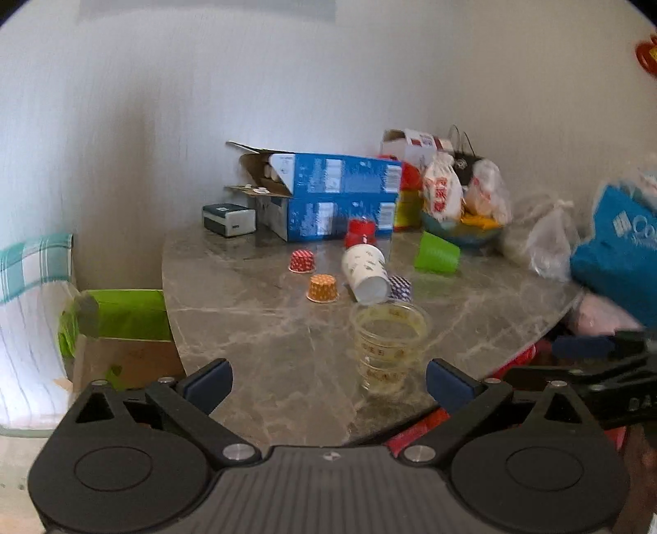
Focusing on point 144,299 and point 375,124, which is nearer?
point 144,299

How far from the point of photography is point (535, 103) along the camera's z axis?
2.497ft

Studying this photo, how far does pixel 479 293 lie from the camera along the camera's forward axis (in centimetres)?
50.6

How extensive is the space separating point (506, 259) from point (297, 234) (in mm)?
538

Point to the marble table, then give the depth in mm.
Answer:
(255, 337), 356 mm

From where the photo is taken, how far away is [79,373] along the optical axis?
0.356 meters

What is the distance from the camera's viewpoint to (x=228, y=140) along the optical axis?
0.742 metres

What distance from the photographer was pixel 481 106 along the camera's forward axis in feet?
3.147

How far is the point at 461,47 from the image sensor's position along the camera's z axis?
0.908 m

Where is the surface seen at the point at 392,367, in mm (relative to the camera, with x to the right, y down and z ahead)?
(57, 68, 262)

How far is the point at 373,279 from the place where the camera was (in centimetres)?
41.8

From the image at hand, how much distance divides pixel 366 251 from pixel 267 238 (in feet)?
1.103

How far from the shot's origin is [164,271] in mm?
515

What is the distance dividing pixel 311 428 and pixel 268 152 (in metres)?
0.634

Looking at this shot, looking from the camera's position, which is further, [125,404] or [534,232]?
[534,232]

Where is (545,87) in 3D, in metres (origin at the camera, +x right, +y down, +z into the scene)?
(0.774, -0.727, 0.698)

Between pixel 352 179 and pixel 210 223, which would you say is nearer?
pixel 352 179

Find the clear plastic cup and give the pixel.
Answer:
(388, 347)

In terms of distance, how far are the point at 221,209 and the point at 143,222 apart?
0.231 metres
